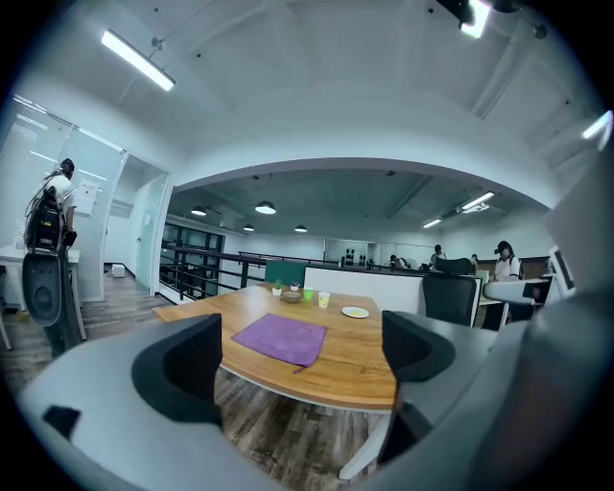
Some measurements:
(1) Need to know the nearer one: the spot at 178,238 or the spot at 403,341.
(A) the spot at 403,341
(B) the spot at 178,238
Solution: A
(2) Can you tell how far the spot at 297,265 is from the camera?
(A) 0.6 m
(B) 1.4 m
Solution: B
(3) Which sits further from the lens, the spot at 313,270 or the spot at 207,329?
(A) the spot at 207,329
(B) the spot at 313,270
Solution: B
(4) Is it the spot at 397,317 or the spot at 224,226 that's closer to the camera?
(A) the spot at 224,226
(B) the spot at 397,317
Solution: B
